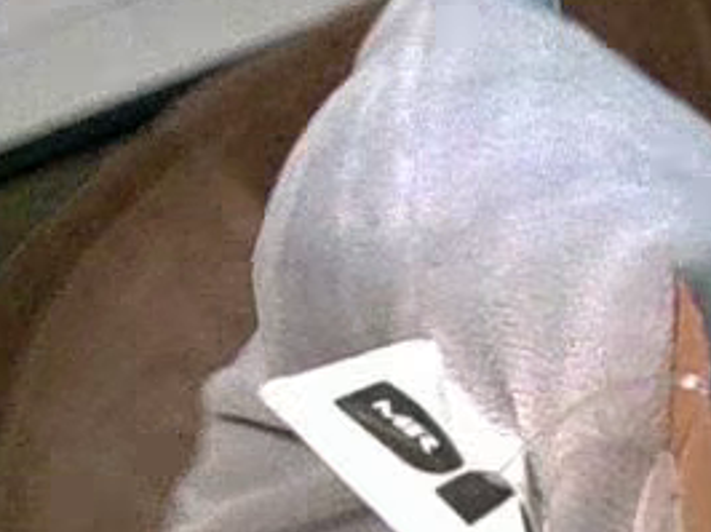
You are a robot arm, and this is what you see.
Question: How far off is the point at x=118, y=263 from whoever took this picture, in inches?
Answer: around 25.1 in

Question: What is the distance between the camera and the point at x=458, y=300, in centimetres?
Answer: around 9.8 cm

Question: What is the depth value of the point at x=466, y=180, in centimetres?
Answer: around 11.1 cm

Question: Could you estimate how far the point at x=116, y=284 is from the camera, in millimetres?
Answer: around 628 mm

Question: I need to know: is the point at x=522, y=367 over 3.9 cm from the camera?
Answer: yes

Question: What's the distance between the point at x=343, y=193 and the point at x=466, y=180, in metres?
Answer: around 0.019 m

